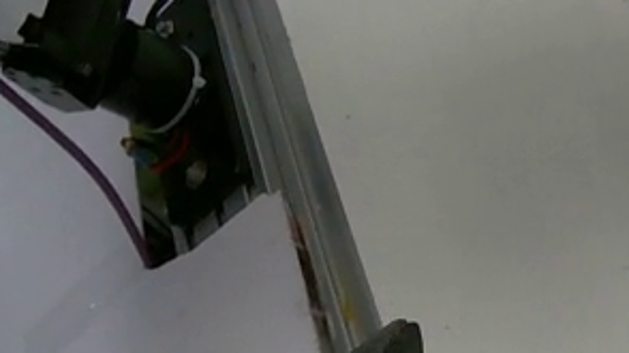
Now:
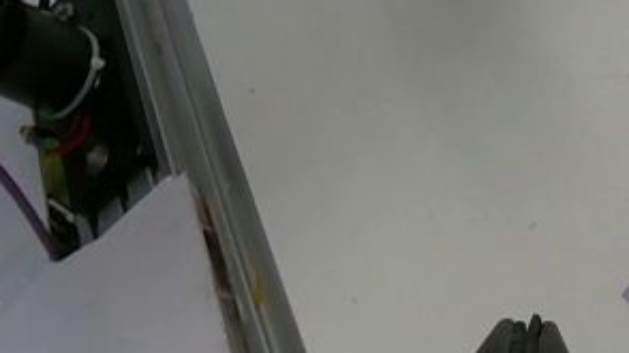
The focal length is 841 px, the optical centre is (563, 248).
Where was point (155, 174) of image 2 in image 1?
[250, 191]
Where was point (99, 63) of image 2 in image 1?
[200, 81]
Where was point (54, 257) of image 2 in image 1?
[149, 264]
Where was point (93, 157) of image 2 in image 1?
[191, 172]
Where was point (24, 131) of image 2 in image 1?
[126, 143]
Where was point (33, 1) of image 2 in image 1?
[140, 20]
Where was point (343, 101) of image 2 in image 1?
[439, 133]
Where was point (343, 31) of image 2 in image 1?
[440, 64]
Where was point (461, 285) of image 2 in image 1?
[554, 321]
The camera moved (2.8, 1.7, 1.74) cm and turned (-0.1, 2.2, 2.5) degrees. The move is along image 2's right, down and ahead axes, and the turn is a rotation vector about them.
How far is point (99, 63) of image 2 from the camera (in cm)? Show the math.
In image 1: (200, 81)
Lens distortion: small
Without the rotation = (200, 81) rotated by (0.1, -2.2, -2.5) degrees = (154, 93)
Shift in x = 154 - 99 = 55 px
Pixels from centre = 154 - 563 = -409 px
Depth = (focal length × move right - pixels from centre × move ahead) / shift = (841 × 2.8 - (-409) × 1.74) / 55 = (2354.8 - (-711.66)) / 55 = 3066.46 / 55 = 55.8 cm
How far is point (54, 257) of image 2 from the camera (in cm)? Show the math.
In image 1: (149, 264)
Lens distortion: too large to triangulate
Depth by eye ≈ 54.0 cm
